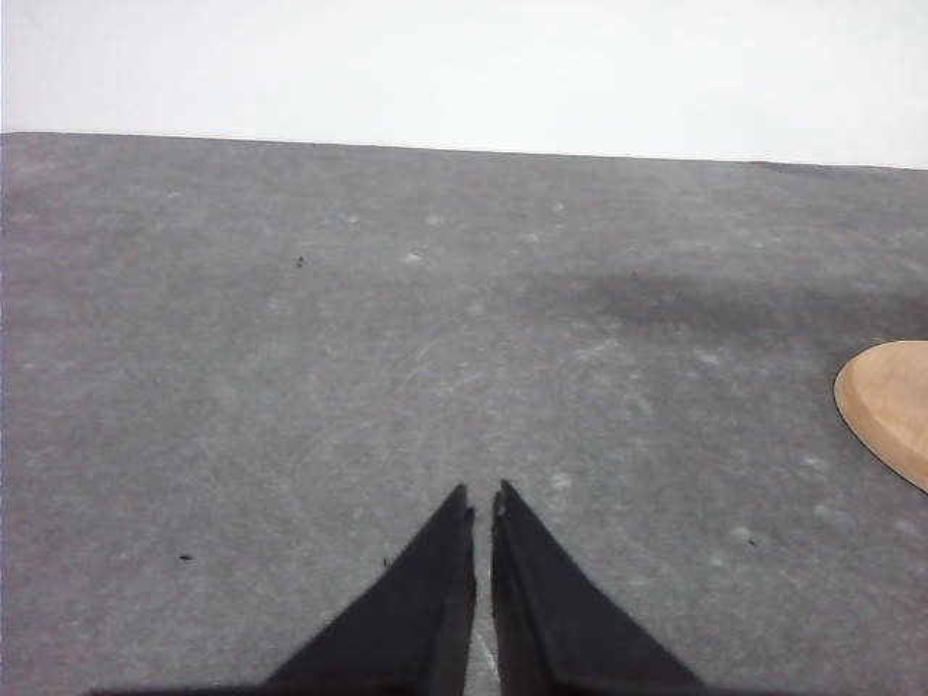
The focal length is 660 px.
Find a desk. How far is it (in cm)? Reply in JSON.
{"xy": [695, 297], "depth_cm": 45.1}
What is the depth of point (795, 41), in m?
0.667
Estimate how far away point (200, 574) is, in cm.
23.8
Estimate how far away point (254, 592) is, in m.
0.234
